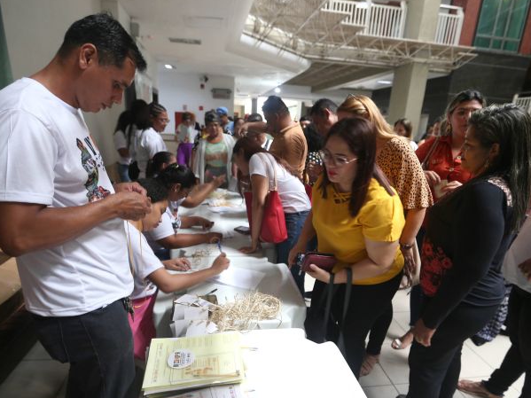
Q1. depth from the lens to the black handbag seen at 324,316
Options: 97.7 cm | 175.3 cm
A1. 175.3 cm

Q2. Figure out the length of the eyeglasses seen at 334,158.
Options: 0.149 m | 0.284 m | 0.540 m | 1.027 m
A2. 0.149 m

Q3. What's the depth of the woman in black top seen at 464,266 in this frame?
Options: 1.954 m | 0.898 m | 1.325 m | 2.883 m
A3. 1.325 m

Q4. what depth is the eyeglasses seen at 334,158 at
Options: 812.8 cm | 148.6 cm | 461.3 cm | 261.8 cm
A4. 148.6 cm

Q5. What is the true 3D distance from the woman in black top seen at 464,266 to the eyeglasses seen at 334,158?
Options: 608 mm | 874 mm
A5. 608 mm

